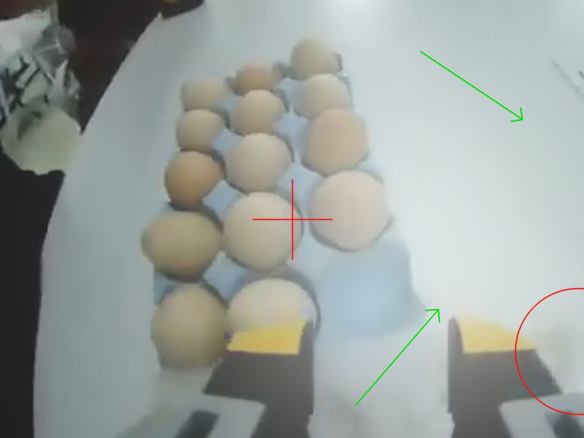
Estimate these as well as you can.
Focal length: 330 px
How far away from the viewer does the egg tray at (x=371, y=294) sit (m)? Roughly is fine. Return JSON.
{"estimate_m": 0.15}
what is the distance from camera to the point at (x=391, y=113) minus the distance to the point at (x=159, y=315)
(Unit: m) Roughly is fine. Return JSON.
{"estimate_m": 0.09}
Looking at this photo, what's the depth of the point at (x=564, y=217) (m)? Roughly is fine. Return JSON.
{"estimate_m": 0.16}
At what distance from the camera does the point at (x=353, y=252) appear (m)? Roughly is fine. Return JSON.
{"estimate_m": 0.17}
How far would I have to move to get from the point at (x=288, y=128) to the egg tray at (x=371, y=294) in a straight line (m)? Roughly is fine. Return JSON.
{"estimate_m": 0.12}
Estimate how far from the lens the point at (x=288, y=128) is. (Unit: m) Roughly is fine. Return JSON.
{"estimate_m": 0.21}
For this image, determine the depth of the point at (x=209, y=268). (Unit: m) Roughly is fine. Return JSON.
{"estimate_m": 0.18}
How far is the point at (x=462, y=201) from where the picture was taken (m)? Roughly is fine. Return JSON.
{"estimate_m": 0.19}
